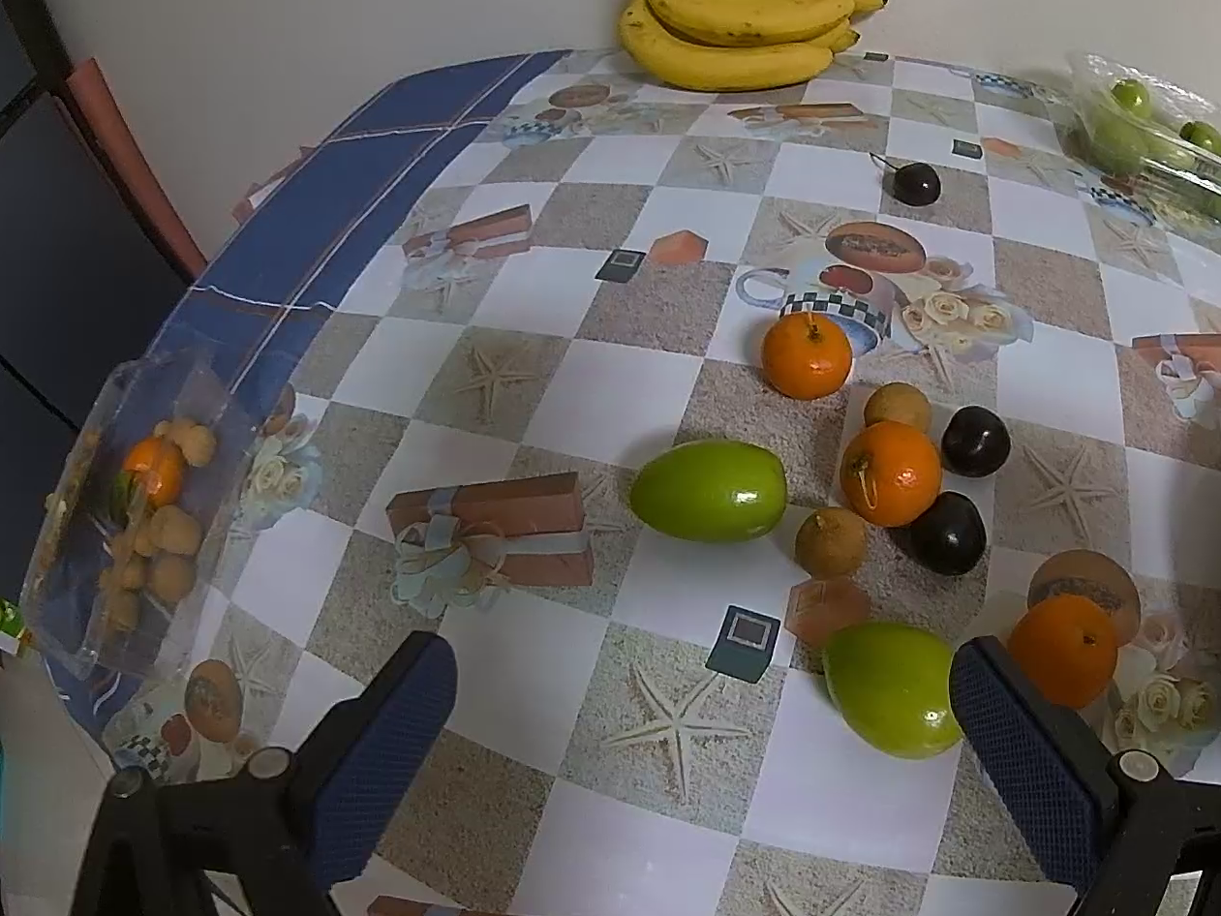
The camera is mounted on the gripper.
Prompt: 1.4 cm wide hole, the brown fruit near (830, 542) pass or not
(Y/N)
Response: N

Prompt: 2 cm wide hole, the green fruit near (706, 490) pass or not
(Y/N)
Response: N

Prompt: What would the green fruit near (706, 490) measure tip to tip? (in cm) No need to be exact.
Response: approx. 5 cm

